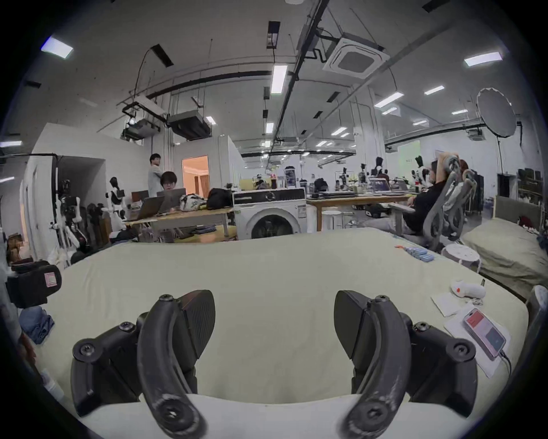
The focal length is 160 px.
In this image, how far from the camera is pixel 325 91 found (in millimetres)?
5508

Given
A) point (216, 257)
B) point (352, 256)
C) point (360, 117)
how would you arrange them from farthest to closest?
point (360, 117) > point (216, 257) > point (352, 256)

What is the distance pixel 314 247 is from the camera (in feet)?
2.505

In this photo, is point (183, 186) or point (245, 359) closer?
point (245, 359)

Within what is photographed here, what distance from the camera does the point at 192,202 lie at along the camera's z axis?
4.105 feet

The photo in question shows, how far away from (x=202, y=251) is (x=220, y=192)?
59.6 centimetres

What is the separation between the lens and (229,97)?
5493mm

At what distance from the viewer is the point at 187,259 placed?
2.287 ft

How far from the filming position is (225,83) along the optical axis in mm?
4511

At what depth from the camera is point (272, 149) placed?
25.648 ft

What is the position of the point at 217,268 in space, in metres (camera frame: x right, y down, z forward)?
(-0.220, 0.192, 0.595)

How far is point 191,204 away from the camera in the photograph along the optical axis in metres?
1.249

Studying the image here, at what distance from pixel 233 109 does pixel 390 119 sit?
311.75 inches

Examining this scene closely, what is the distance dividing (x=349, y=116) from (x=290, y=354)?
8160 mm

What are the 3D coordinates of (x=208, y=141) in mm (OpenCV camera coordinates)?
(-2509, -3006, 5477)

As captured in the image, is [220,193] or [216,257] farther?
[220,193]

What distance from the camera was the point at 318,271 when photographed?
51.9cm

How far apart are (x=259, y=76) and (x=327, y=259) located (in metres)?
6.677

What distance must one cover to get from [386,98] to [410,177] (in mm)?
2465

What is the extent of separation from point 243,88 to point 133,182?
5.411 meters

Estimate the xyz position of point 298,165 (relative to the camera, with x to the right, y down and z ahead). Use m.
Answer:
(1.275, -2.760, 7.891)

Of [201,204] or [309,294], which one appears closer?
[309,294]

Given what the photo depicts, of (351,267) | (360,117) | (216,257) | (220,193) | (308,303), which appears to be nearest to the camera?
(308,303)
